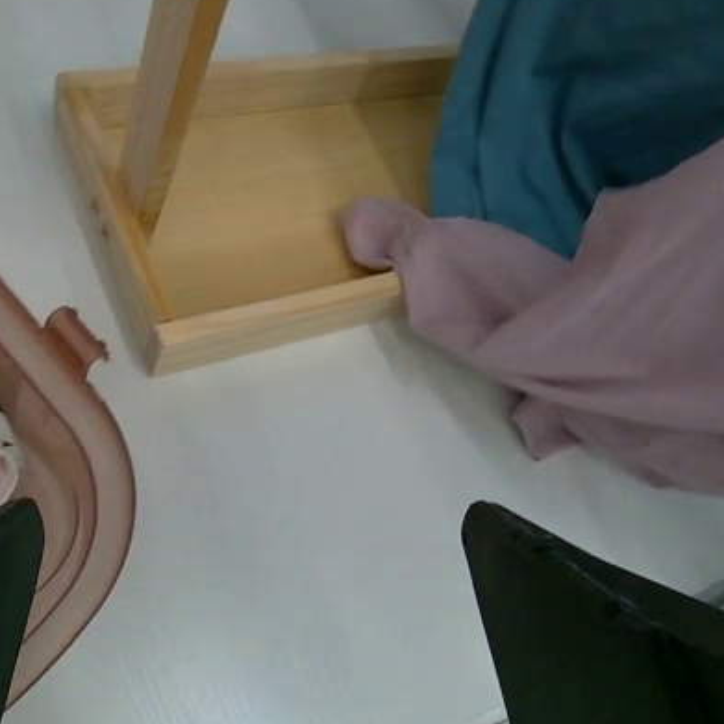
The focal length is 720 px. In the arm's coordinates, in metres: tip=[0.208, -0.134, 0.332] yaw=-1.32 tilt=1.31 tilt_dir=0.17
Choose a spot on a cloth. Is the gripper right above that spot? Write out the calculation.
Cloth: at (691, 350)
Spot straight below the gripper: (104, 670)
Offset right in the image ~ 0.324 m
Offset up in the image ~ 0.185 m
Image right, in the arm's axes = (cos(yaw), sin(yaw)) = (cos(-1.32), sin(-1.32)) = (0.248, -0.969)
Image up, in the arm's axes = (-sin(yaw), cos(yaw)) = (0.969, 0.248)
Move = offset right * image right + offset up * image up = 0.324 * (0.248, -0.969) + 0.185 * (0.969, 0.248) = (0.260, -0.268) m
New position = tip + move = (0.208, -0.134) + (0.260, -0.268) = (0.468, -0.402) m
Length of the move = sqrt(0.260**2 + (-0.268)**2) = 0.373 m
Lined up (within 0.02 m)? 0.373 >= 0.02, so no
